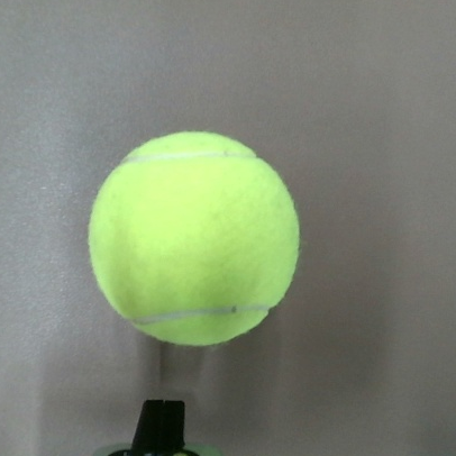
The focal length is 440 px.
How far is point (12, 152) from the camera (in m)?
0.155
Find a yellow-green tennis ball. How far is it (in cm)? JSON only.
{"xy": [194, 222], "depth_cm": 11.2}
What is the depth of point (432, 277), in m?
0.167
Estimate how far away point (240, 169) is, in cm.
11.9
